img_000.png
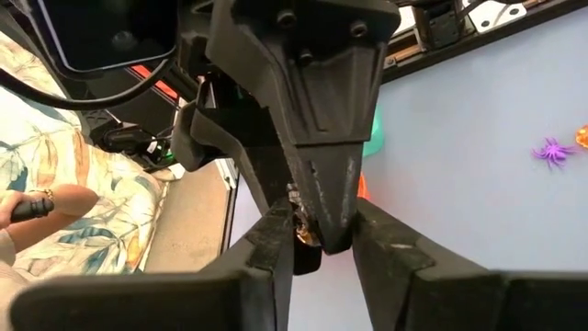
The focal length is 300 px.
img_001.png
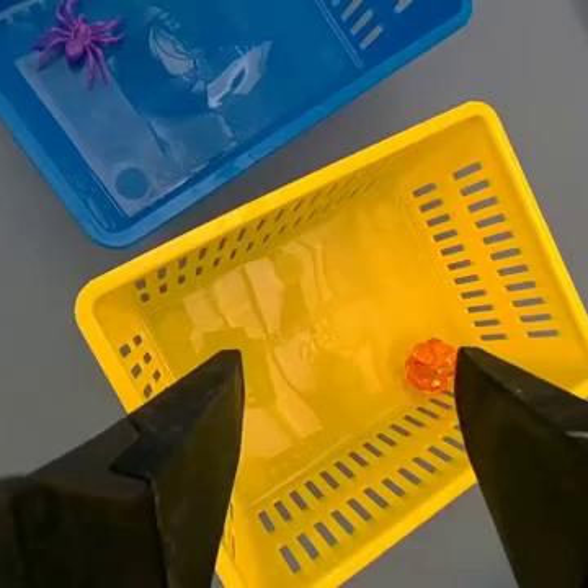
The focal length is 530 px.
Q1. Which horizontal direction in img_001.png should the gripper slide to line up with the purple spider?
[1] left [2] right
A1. [1]

